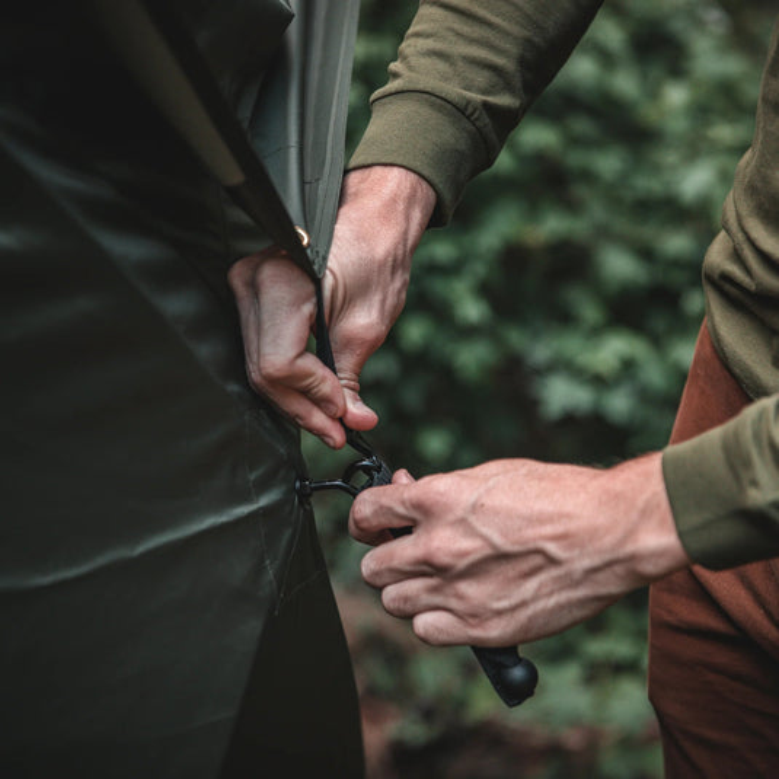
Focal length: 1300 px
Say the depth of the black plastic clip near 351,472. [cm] Around 78.7 centimetres
